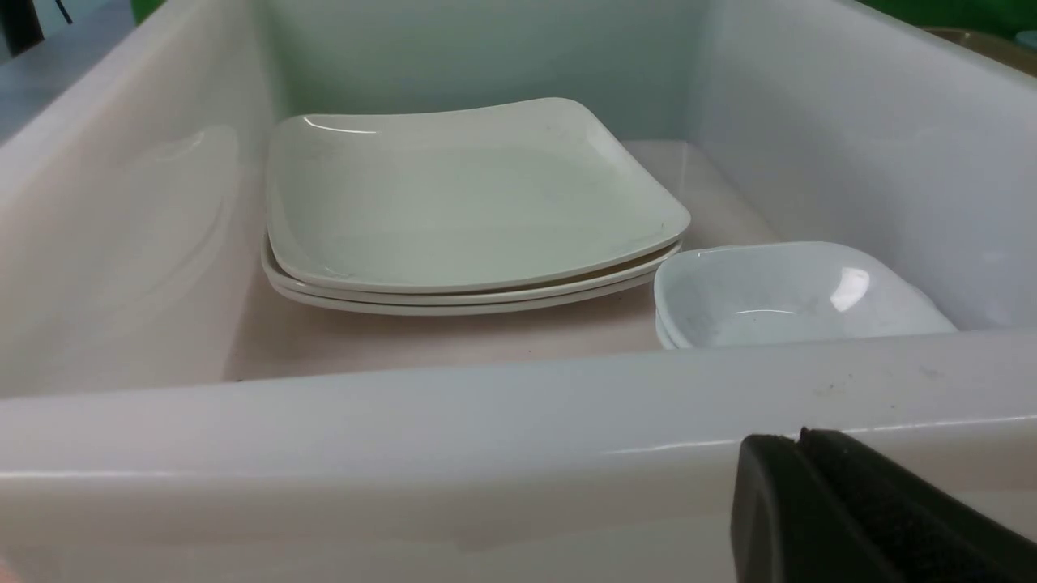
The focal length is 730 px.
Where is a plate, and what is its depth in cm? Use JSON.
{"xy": [484, 199], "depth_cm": 47.5}
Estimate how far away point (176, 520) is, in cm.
13.9
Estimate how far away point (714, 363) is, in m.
0.158
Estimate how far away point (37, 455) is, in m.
0.138
